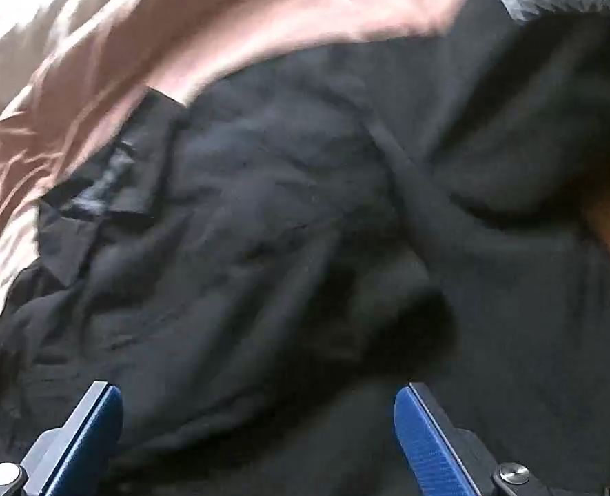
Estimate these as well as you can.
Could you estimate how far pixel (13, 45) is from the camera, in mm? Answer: 624
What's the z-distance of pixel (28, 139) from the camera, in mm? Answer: 517
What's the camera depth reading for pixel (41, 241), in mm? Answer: 335
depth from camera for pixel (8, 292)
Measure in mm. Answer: 338
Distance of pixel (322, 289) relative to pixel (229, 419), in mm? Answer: 75
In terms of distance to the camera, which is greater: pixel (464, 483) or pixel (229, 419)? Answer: pixel (229, 419)
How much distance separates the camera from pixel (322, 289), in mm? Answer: 203
